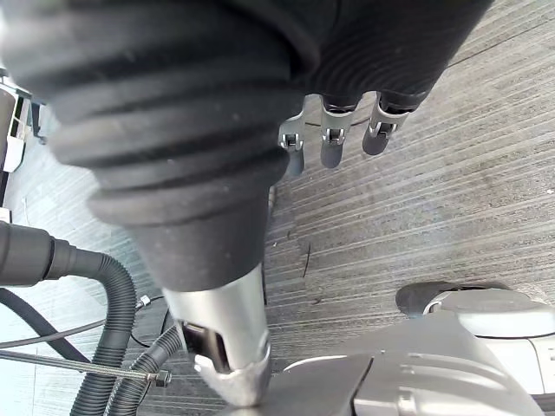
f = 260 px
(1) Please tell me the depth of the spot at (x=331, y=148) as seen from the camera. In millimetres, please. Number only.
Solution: 184
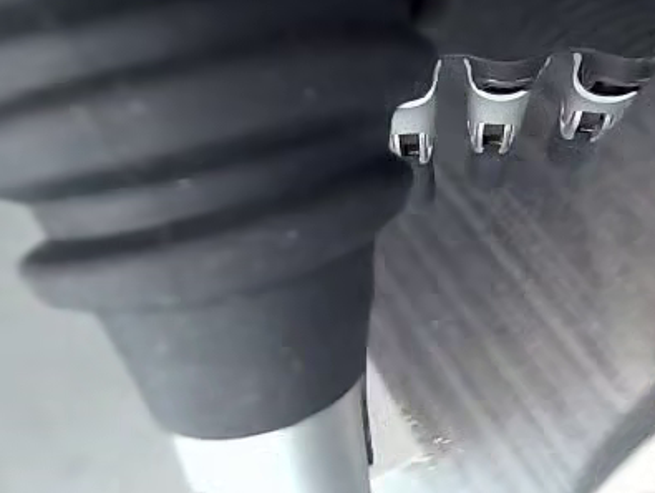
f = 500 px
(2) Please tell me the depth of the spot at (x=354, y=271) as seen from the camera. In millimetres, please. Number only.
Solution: 67
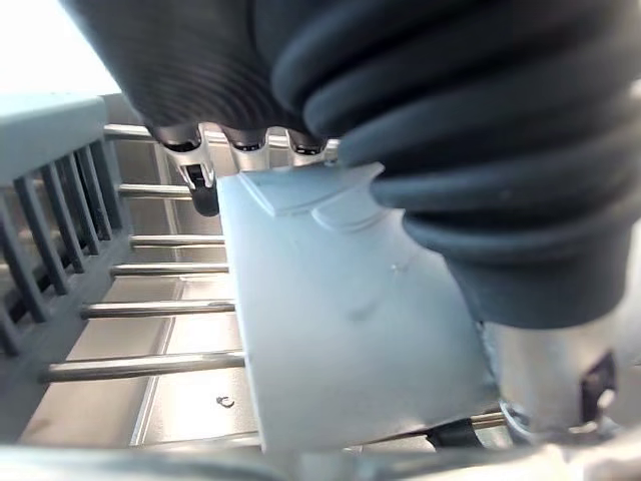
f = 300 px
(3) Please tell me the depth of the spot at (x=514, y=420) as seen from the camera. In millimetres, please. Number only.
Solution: 85
